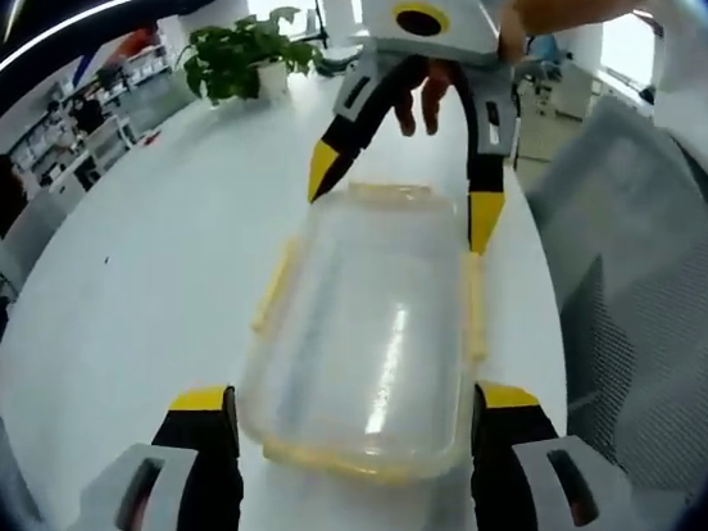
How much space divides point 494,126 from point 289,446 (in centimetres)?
23.6

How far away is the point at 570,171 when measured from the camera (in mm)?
222

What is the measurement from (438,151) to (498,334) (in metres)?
0.275

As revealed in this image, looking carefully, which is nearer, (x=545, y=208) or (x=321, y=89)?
(x=545, y=208)

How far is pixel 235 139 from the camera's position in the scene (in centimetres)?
49.0

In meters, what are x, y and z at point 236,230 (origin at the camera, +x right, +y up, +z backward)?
(-0.138, 0.041, -0.298)

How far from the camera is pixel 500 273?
22.1cm

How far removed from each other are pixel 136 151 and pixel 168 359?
903 millimetres

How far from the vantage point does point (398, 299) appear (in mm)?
201

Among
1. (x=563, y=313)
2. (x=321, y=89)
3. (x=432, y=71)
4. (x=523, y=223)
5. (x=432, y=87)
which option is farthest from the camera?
(x=321, y=89)

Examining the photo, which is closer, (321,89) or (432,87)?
(432,87)

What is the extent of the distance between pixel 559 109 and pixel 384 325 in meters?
3.659

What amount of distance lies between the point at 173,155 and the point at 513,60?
689 millimetres

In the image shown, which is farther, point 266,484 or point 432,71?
point 432,71

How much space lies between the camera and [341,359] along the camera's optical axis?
0.580 feet

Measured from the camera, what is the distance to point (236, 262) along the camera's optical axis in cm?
26.7

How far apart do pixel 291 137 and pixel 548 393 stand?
1.656 feet

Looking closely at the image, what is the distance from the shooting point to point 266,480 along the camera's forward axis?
0.453 feet

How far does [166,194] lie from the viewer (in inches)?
15.57

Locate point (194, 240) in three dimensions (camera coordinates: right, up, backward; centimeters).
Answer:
(-20.0, 3.1, -30.0)

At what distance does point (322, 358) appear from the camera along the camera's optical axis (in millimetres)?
179

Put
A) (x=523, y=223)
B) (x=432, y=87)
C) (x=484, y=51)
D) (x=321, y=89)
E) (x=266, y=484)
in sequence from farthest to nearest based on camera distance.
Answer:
(x=321, y=89), (x=523, y=223), (x=432, y=87), (x=266, y=484), (x=484, y=51)

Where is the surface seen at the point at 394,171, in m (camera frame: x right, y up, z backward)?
(0.052, 0.121, -0.333)
